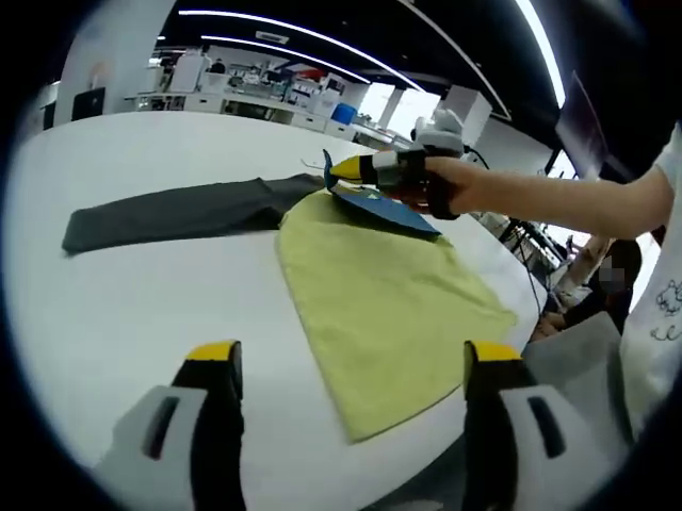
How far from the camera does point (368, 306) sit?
0.226m

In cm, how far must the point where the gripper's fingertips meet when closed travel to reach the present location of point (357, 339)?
6.9

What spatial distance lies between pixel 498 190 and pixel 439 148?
9.8 cm

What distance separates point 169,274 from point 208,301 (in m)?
0.051

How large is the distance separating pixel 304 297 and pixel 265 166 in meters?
0.338

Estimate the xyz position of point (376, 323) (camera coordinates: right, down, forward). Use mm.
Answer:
(26, 70, 211)

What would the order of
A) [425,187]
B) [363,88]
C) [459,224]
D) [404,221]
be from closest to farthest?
[425,187], [404,221], [459,224], [363,88]

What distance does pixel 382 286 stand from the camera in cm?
26.0

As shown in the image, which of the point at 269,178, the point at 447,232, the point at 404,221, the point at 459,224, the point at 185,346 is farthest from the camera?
the point at 459,224

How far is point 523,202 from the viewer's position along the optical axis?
222 mm

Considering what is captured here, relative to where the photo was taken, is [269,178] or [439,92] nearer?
[269,178]

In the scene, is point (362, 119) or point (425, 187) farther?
point (362, 119)

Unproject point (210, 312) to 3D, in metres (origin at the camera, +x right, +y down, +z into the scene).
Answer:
(-0.112, 0.049, 0.150)

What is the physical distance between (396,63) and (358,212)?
566.4 centimetres

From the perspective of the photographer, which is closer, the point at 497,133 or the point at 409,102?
the point at 497,133

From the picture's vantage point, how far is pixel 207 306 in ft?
0.501

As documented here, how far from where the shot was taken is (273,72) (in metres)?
4.358

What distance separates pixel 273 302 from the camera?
0.611ft

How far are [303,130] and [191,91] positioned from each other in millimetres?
1686

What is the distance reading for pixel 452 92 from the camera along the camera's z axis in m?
3.388

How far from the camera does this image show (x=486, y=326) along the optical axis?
0.906 ft

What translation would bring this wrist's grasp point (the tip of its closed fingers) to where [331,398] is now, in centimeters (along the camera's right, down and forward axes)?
(-1.1, 5.5, 1.2)

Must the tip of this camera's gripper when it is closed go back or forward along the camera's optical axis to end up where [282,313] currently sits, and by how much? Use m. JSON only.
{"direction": "forward", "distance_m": 0.058}

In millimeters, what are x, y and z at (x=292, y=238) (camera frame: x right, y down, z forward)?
(-70, -15, 266)

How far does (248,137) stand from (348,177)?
0.458 meters

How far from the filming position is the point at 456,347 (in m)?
0.221

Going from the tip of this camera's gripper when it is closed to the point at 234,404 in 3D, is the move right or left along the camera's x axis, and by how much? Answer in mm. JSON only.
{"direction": "left", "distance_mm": 45}
